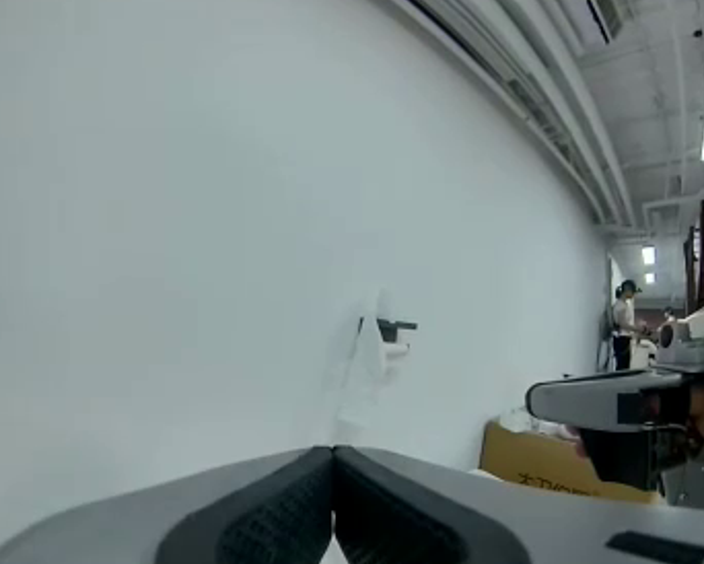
- How far is pixel (x=486, y=427) located from pixel (x=225, y=260) in m?
- roughly 1.485 m
- Estimate the camera's range to pixel (x=295, y=377). (in m)
- About 0.823 m from the camera.
- From where the camera stands, is pixel (x=486, y=427) or pixel (x=550, y=466) closer?
- Pixel (x=550, y=466) is the nearer one.
- Check whether the distance from the camera to pixel (x=507, y=151) is below 3 m. Answer yes or no.
- yes
